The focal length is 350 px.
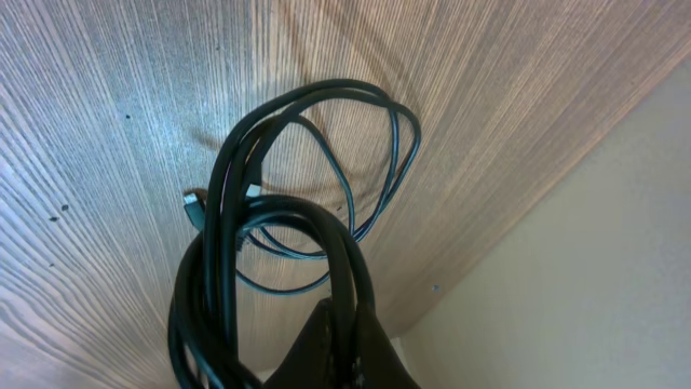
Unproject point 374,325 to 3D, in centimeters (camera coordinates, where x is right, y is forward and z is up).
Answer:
(0.6, 7.7, -2.9)

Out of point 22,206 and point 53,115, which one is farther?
point 22,206

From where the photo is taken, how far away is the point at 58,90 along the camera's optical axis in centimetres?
18.9

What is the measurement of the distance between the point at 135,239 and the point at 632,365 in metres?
0.545

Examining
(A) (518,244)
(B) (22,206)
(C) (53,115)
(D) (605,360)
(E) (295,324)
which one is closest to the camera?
(C) (53,115)

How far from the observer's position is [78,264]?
314mm

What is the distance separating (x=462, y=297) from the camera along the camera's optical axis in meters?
0.678

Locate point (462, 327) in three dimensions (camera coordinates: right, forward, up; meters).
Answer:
(0.230, 0.689, -0.261)

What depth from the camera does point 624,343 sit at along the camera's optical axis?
1.319 ft

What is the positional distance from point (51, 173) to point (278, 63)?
0.169 metres

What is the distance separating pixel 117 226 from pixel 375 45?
0.250 m

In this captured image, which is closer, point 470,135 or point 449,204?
point 470,135

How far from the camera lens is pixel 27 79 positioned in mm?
181

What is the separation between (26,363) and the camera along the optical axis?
0.448 meters

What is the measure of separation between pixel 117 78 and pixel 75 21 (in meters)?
0.033

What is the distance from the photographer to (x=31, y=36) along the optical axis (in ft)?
0.546

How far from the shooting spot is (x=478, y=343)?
25.54 inches
